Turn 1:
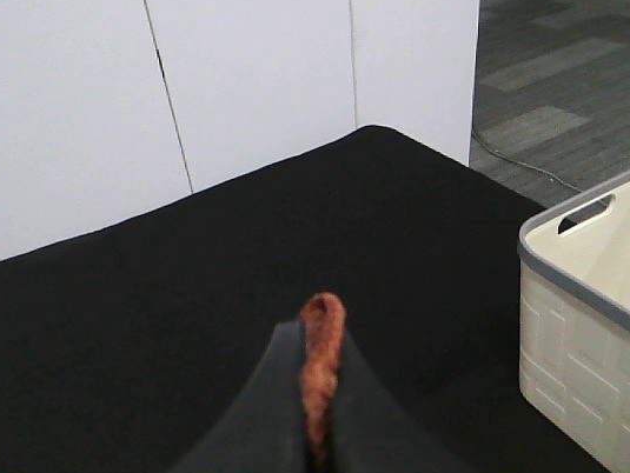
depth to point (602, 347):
50.9 centimeters
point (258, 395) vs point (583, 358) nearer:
point (258, 395)
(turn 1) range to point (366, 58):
120.2 centimeters
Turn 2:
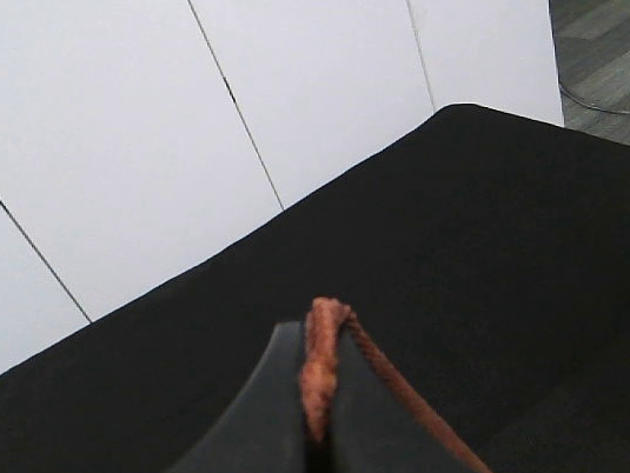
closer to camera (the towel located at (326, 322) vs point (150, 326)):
the towel located at (326, 322)
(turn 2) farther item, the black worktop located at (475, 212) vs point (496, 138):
point (496, 138)
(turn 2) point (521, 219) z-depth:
84.9 centimeters
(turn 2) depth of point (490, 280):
77.3 centimeters
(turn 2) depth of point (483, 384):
65.5 centimeters
